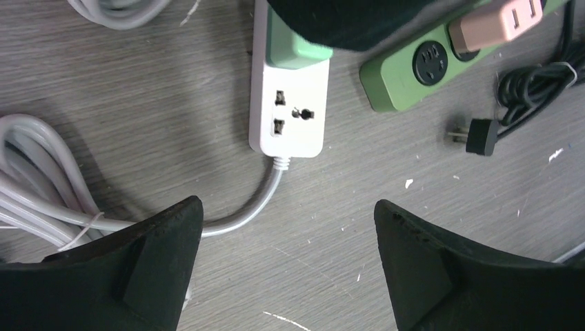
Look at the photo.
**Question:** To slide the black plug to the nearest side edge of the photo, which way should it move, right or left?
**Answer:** Right.

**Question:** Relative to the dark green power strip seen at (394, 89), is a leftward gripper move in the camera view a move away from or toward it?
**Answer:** Away from.

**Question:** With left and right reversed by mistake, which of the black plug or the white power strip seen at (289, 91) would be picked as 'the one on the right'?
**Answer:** The white power strip.

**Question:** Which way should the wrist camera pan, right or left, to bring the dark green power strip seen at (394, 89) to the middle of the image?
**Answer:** Right.

